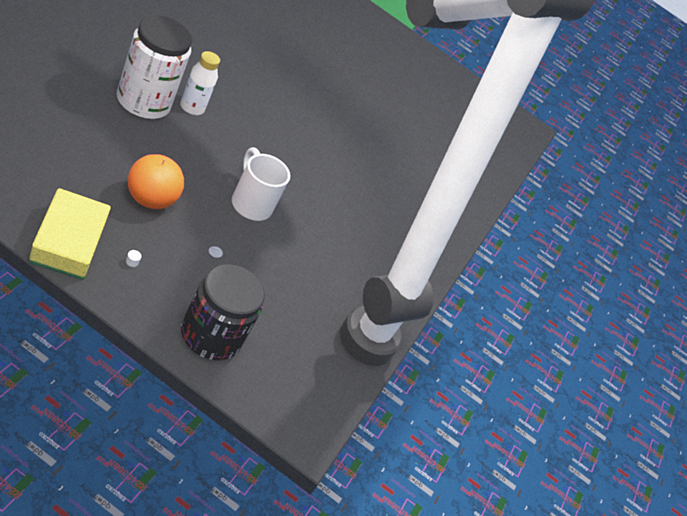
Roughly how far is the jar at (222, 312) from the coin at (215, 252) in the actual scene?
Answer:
I'd say 0.21 metres.
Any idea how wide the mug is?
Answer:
Somewhere near 0.07 metres.
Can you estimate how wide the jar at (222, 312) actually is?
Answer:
0.08 metres
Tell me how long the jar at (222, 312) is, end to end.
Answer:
It's about 0.13 metres long.
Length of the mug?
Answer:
It's about 0.10 metres long.
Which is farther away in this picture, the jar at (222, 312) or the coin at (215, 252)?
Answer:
The coin is further.
